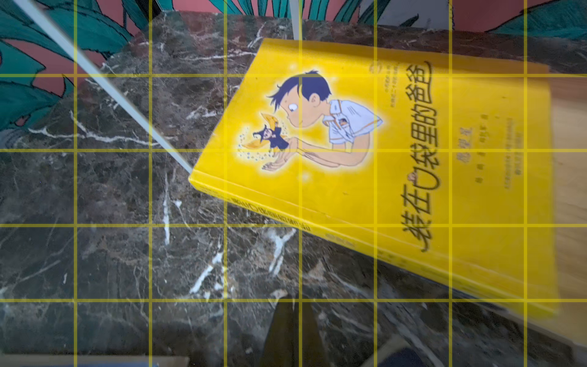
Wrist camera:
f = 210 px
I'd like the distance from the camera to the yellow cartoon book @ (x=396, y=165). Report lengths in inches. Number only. 5.1
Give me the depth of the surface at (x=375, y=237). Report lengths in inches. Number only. 4.5
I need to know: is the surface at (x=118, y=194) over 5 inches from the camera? Yes.
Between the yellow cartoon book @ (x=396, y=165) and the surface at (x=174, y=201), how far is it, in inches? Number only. 8.6
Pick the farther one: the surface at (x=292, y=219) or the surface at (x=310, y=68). surface at (x=310, y=68)
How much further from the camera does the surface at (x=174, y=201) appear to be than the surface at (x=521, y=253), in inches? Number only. 5.1
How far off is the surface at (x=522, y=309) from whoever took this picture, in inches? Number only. 3.6
